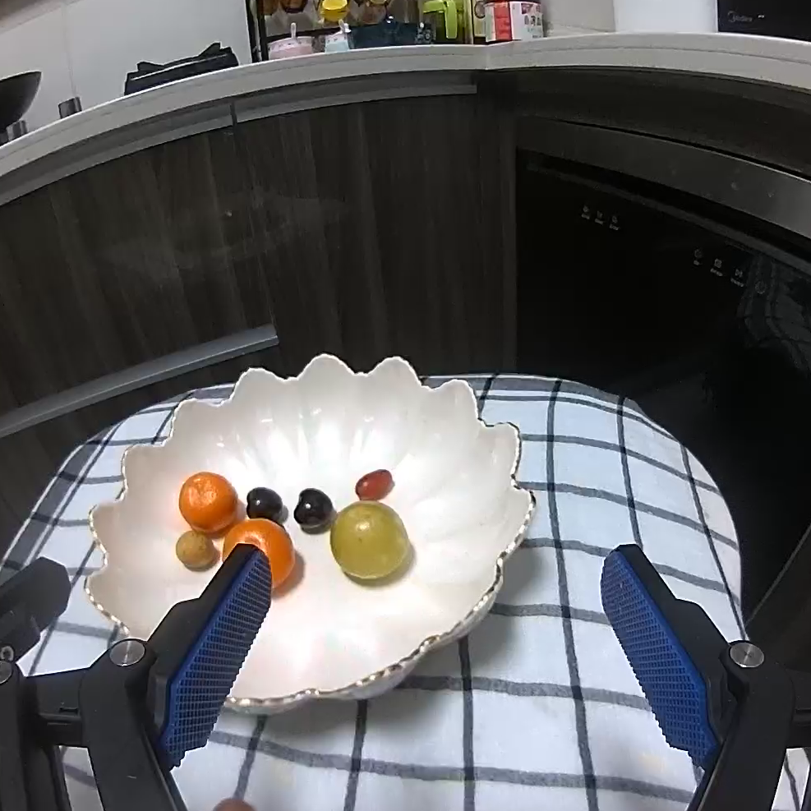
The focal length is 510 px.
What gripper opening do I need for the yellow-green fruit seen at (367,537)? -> approximately 0.046m
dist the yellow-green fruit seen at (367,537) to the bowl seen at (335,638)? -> approximately 0.064m
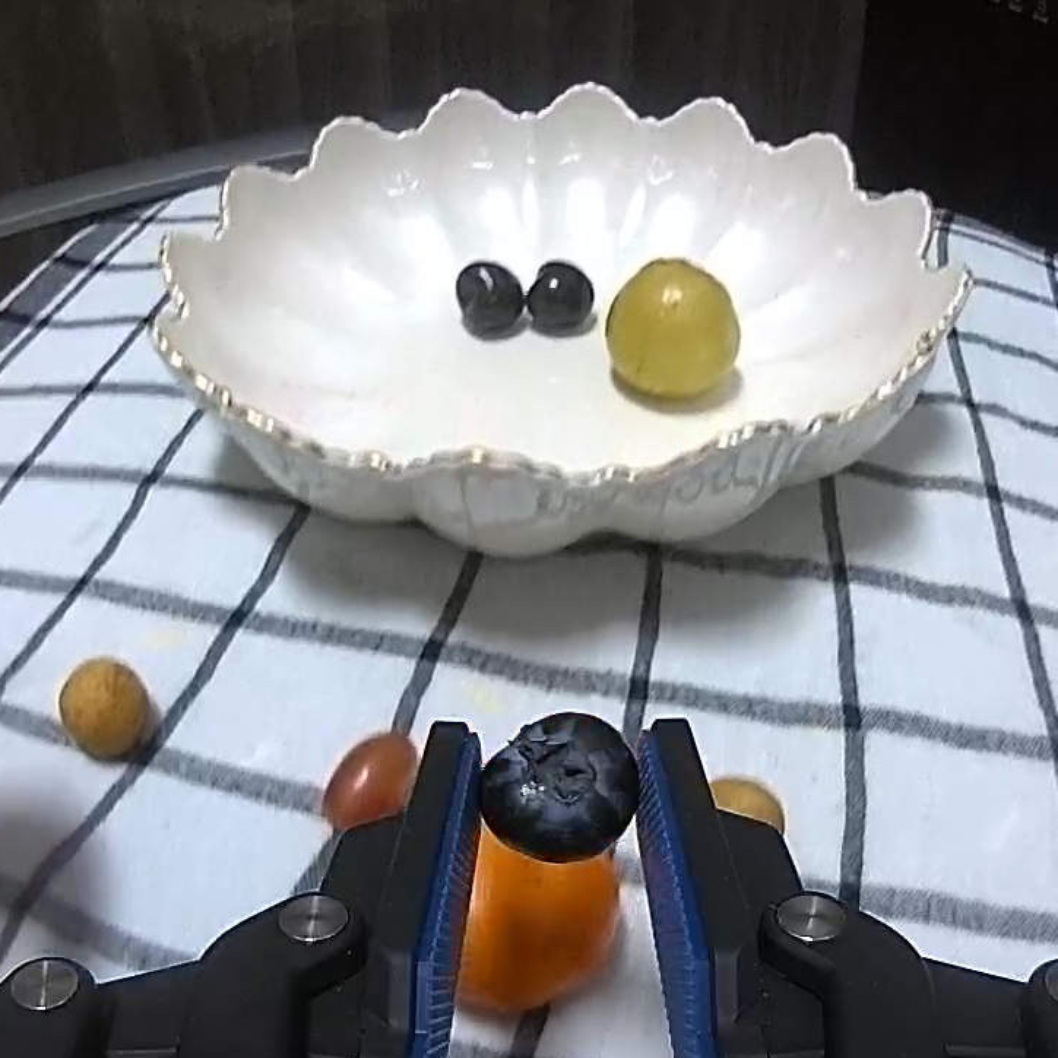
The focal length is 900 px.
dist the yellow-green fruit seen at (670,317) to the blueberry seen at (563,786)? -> approximately 0.219m
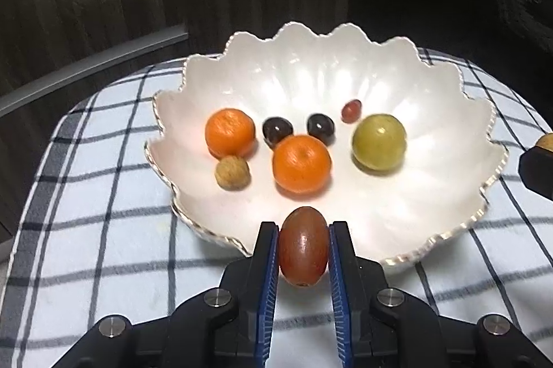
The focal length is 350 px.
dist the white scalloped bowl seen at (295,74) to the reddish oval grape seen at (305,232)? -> approximately 0.276m
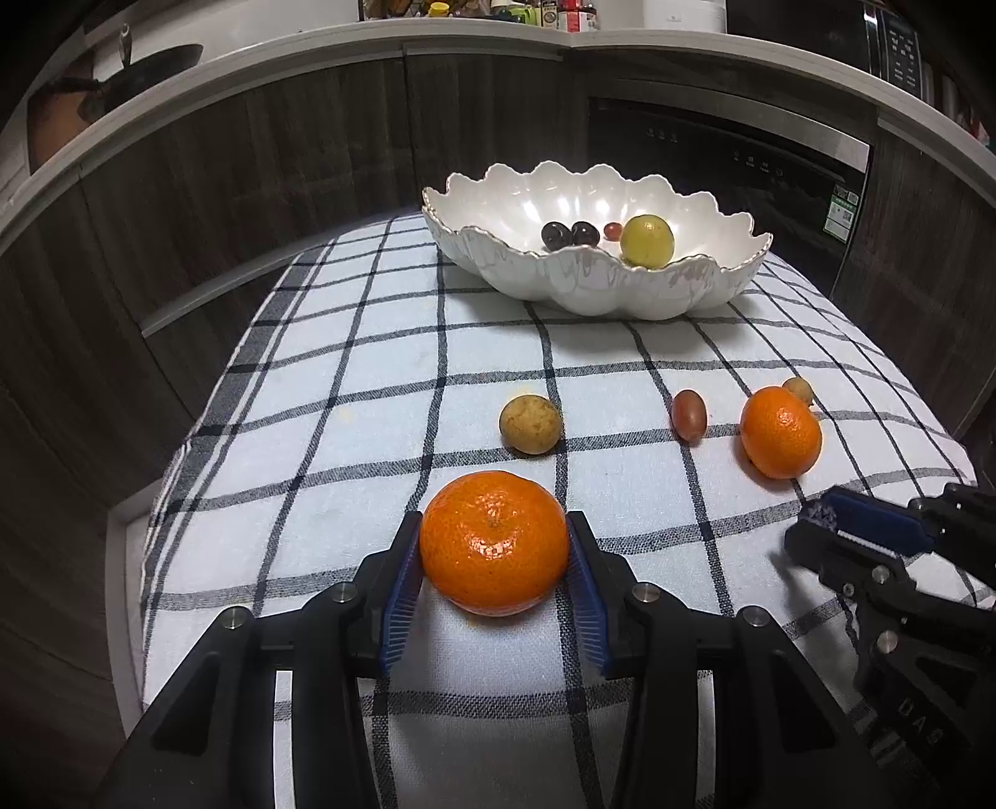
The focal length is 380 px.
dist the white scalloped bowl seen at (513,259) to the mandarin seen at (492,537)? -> approximately 0.157m
